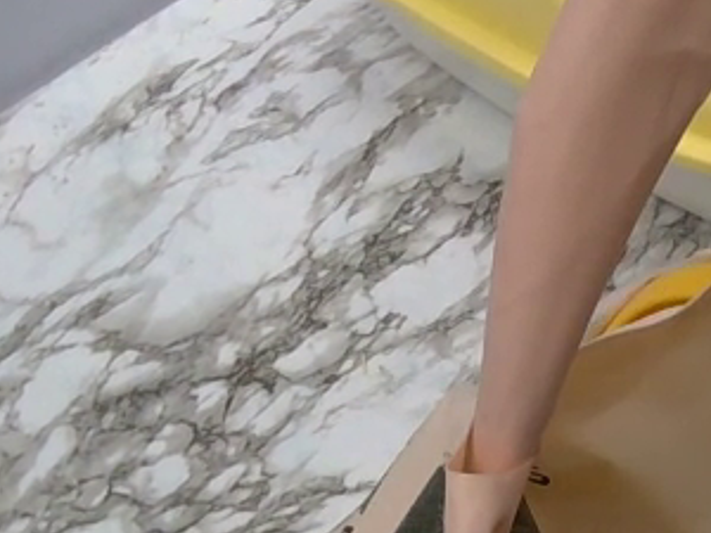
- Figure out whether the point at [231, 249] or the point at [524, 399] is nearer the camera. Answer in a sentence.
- Depth-wise, of the point at [524, 399] and the point at [231, 249], the nearer is the point at [524, 399].
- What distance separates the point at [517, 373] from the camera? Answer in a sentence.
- In this image, the depth of the point at [517, 373] is roughly 99mm.
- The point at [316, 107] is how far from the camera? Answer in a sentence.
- The camera sees the point at [316, 107] at a depth of 586mm.
